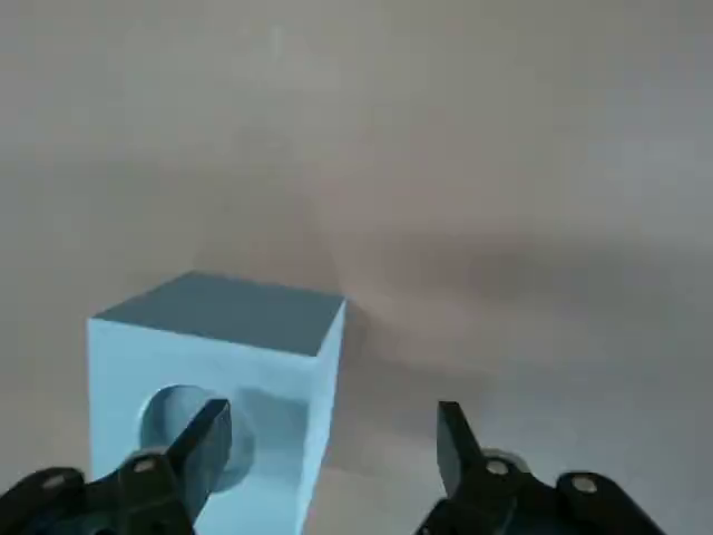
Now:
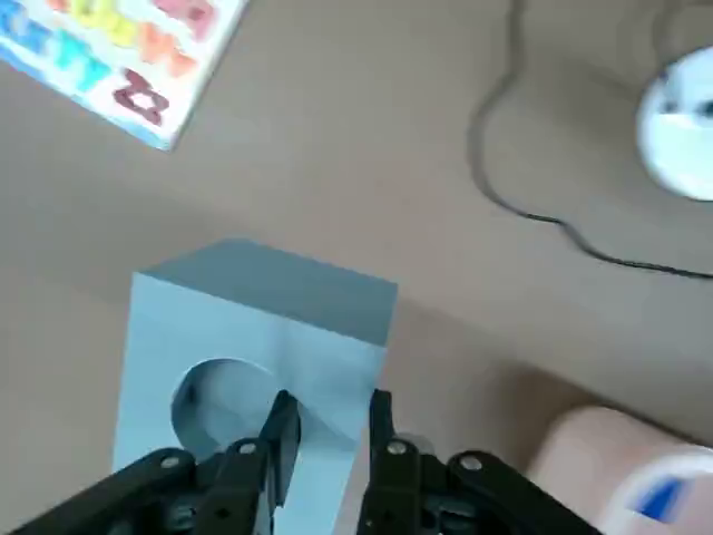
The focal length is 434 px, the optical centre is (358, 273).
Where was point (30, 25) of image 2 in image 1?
out of view
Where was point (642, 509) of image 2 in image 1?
out of view
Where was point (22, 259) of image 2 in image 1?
[134, 242]
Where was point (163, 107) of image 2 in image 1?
out of view
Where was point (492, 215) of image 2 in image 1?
out of view
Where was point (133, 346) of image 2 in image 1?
moved
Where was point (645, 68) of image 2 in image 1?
out of view
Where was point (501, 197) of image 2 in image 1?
out of view
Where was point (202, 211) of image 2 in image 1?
[429, 55]
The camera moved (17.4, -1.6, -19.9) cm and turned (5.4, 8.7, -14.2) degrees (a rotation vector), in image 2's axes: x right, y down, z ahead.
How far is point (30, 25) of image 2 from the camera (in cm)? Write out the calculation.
Same point in image 1: out of view, so can't triangulate
Depth by eye ≈ 39.4 cm
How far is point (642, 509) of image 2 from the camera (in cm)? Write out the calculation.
Same point in image 1: out of view, so can't triangulate
Depth by eye ≈ 29.2 cm
